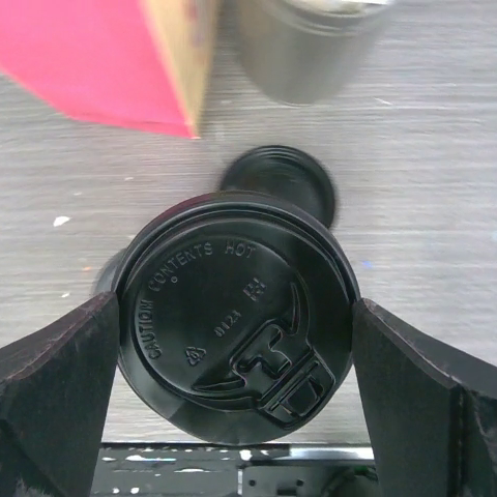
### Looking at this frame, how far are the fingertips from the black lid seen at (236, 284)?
It measures 0.8 centimeters.

